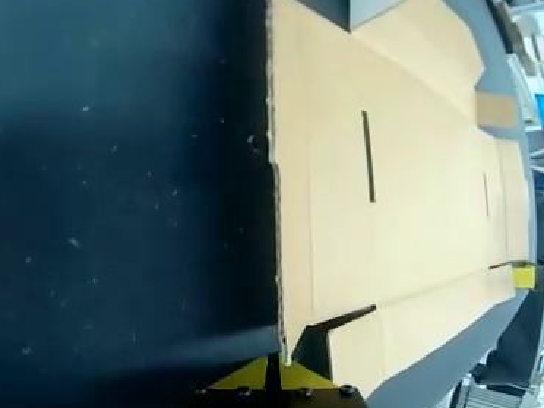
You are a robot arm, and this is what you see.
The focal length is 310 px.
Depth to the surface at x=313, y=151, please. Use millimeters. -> Its depth is about 117 mm.
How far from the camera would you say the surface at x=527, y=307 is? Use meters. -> Maybe 0.790 m.
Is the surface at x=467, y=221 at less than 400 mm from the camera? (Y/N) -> Y
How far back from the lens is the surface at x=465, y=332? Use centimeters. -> It's about 20.3 cm away.
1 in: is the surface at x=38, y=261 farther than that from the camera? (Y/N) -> Y
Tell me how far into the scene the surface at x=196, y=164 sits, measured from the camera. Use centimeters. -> It's 8.9 cm away.
